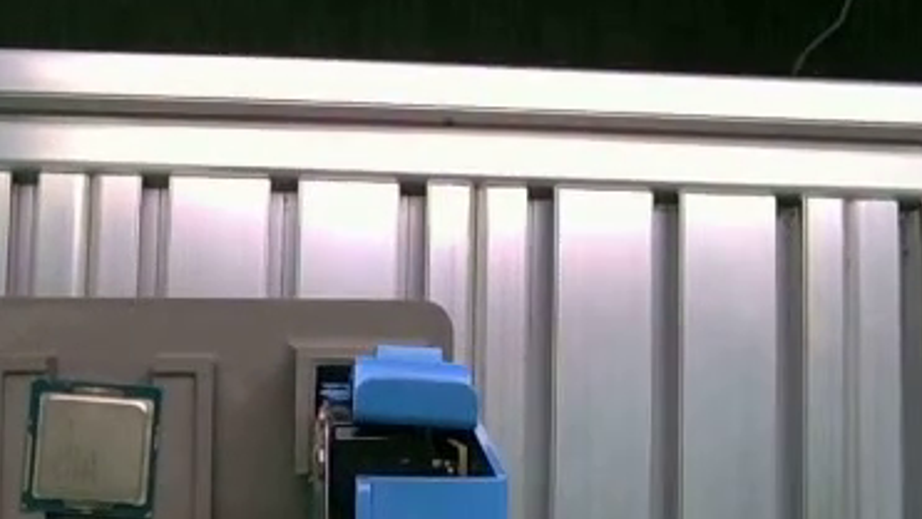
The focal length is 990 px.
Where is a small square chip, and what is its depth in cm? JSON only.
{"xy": [93, 433], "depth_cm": 27.5}
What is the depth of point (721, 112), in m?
0.31
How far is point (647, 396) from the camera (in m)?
0.30
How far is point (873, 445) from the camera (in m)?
0.30
